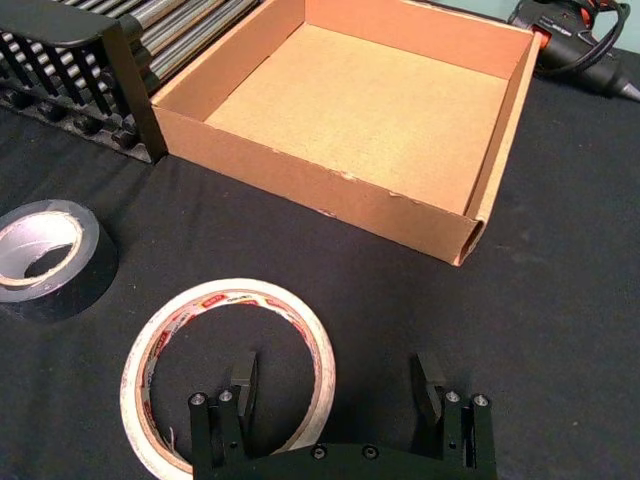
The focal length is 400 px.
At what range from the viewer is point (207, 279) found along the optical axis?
0.682 feet

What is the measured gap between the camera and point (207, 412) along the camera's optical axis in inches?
5.94

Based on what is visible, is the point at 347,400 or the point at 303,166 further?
the point at 303,166

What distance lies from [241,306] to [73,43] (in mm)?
143

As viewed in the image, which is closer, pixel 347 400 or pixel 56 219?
pixel 347 400

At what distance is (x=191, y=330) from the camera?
0.192 meters

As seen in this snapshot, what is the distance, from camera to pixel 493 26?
0.969 feet

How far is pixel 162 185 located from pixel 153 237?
0.131 feet

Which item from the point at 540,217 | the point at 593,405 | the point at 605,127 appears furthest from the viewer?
the point at 605,127

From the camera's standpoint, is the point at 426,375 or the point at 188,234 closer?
the point at 426,375

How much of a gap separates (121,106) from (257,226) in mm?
104

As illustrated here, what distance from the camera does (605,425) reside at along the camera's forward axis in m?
0.172

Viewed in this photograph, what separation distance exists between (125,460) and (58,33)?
19.1 cm

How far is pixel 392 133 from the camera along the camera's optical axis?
27.5cm

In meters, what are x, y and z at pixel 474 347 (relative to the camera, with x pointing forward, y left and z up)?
(0.190, -0.074, -0.049)

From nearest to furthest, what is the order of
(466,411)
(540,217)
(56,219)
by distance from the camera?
(466,411), (56,219), (540,217)

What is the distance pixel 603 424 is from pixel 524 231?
10.6cm

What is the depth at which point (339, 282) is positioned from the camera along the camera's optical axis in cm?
20.9

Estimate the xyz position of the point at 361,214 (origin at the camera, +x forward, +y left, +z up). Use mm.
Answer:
(219, -22, 17)

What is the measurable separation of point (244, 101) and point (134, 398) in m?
0.216

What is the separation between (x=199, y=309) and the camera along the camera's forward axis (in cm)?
19.6

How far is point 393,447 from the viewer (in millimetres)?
165

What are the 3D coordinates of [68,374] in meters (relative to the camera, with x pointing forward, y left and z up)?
(0.178, 0.116, -0.059)
